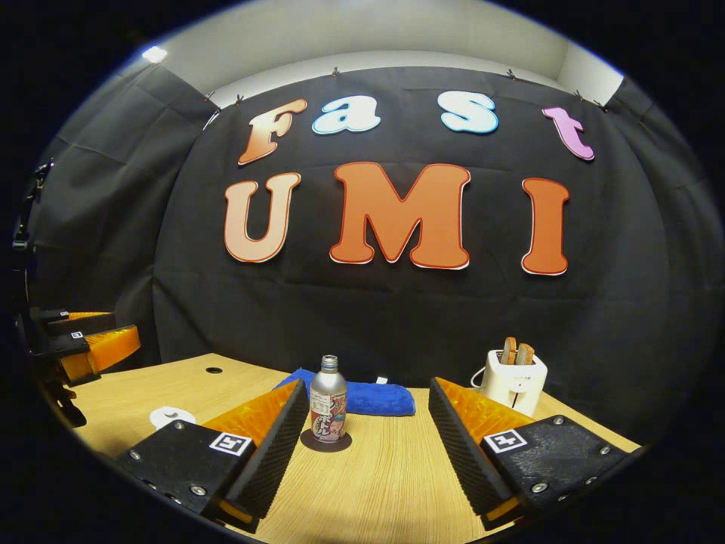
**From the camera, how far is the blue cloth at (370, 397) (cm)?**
48.9 cm

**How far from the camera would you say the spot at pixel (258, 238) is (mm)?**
690 mm

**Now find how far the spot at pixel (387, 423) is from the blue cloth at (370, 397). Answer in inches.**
3.7 in

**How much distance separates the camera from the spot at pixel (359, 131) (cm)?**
66.2 cm

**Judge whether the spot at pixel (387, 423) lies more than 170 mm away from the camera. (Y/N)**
Y

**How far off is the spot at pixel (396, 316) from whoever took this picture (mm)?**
585 mm

